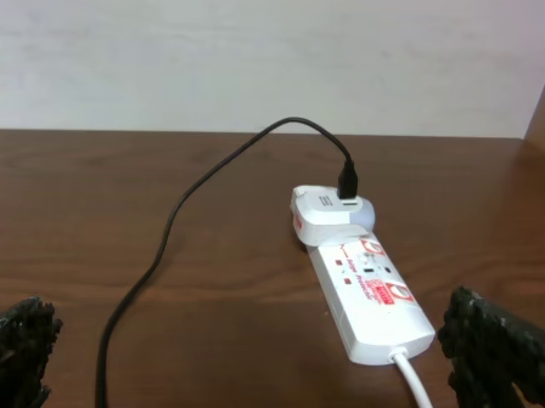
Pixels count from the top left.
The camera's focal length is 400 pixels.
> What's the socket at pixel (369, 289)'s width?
6.3 centimetres
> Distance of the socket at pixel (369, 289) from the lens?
30.2 centimetres
